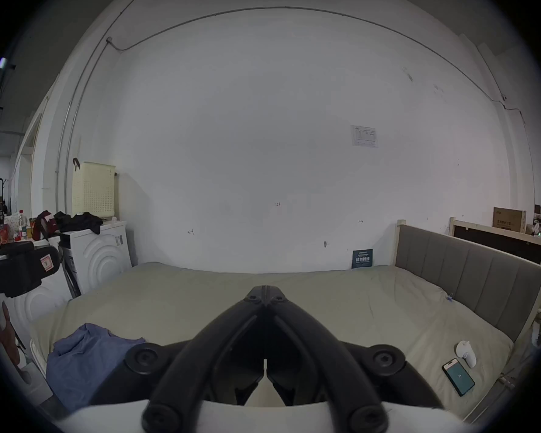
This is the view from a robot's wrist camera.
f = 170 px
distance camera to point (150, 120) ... 44.1 inches
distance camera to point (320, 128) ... 43.5 inches
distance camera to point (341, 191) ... 45.1 inches
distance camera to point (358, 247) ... 46.4 inches
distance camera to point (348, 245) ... 46.4 inches
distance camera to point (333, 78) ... 41.4 inches
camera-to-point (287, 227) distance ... 46.4 inches
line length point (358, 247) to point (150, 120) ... 79.3 inches
